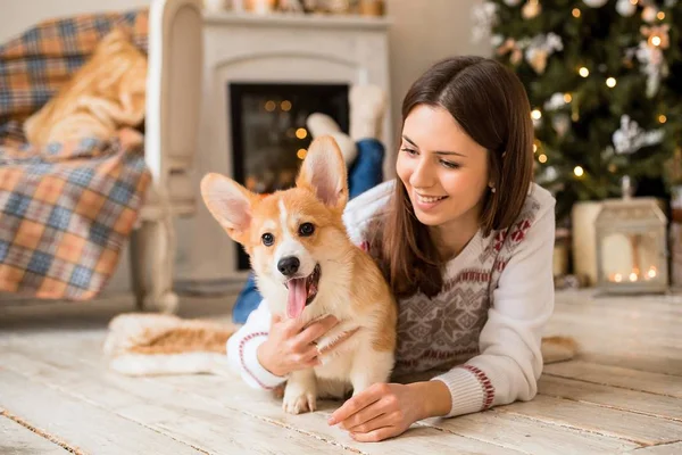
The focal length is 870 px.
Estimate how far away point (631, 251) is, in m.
3.326
